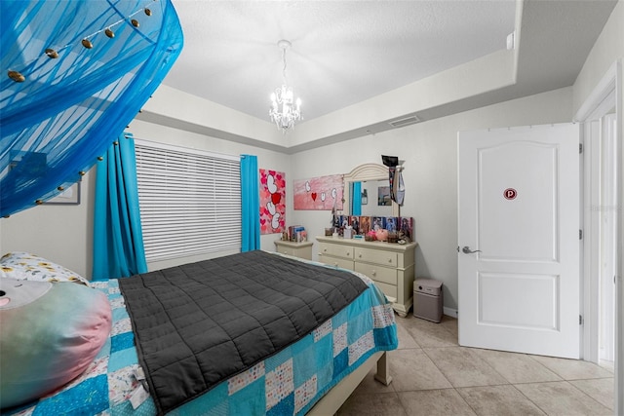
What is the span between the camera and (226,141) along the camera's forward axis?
3.54 m

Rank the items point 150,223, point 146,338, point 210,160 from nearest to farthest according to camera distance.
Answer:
point 146,338, point 150,223, point 210,160

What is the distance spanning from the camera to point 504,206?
2148 millimetres

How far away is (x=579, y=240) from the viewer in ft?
6.43

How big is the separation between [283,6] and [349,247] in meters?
2.63

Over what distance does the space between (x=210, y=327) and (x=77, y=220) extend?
2274 millimetres

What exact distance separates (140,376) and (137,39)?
1.06 metres

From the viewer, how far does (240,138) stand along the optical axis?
3510 millimetres

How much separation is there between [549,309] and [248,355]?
252 cm

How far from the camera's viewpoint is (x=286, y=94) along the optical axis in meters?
2.12

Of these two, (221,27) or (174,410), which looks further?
(221,27)

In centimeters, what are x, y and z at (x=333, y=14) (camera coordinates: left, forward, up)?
(-16, 172, 138)

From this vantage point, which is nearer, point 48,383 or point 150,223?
point 48,383

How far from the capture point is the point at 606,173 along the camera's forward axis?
1.87 m

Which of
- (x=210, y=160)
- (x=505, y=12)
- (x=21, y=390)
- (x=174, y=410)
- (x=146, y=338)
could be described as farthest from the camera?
(x=210, y=160)

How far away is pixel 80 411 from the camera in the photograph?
0.68m

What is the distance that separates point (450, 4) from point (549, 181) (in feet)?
5.30

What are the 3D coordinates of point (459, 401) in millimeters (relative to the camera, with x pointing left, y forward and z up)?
(-994, 1625, -1305)

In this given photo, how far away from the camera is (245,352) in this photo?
1.02m

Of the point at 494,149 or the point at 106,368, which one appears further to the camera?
the point at 494,149

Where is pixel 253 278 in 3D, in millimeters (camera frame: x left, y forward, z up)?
(456, 1868, -543)

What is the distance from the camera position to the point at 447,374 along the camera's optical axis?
189 centimetres

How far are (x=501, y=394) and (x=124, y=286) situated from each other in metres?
2.75
